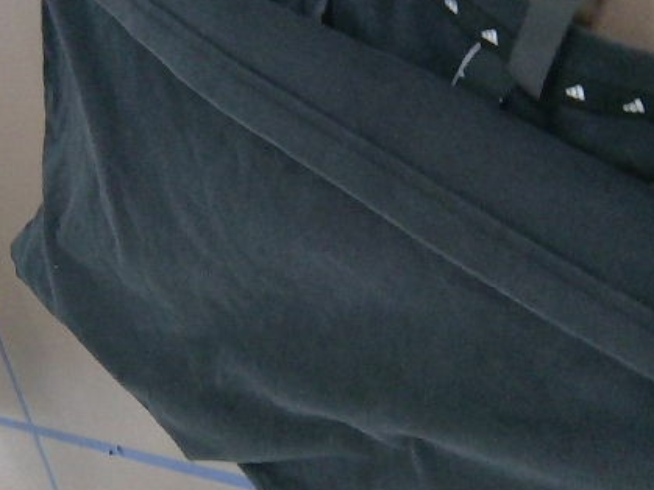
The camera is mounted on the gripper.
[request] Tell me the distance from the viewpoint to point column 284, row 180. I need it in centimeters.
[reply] Roughly 35.2 centimeters.
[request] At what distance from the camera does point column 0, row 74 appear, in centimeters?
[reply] Roughly 51.4 centimeters.
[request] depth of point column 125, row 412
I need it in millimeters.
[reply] Roughly 556 millimeters.
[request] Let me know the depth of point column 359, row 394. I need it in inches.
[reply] Roughly 14.3 inches.
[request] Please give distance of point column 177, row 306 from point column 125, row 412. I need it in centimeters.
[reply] Roughly 16.0 centimeters.
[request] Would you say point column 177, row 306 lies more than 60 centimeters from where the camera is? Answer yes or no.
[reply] No.
